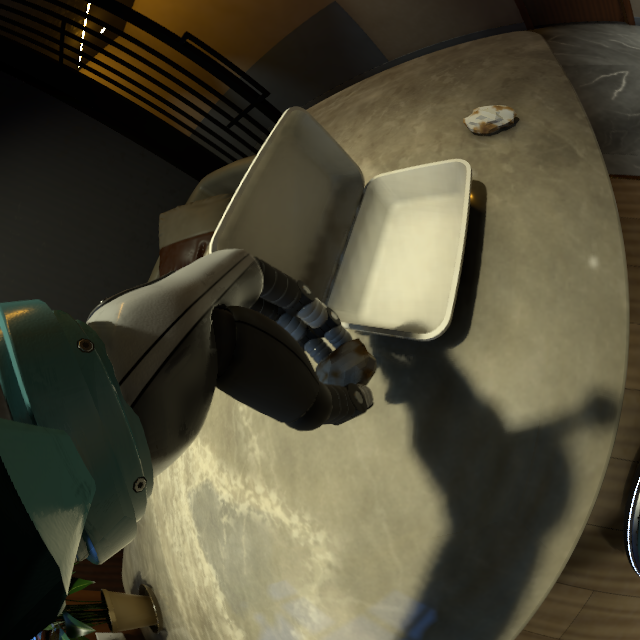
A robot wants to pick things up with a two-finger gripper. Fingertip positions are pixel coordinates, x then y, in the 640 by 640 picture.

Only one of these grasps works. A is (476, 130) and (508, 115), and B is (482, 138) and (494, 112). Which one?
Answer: B

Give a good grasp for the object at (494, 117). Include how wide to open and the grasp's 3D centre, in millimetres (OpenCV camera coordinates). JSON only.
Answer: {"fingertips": [[466, 134], [517, 111]], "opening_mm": 76, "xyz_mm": [199, -229, 239]}

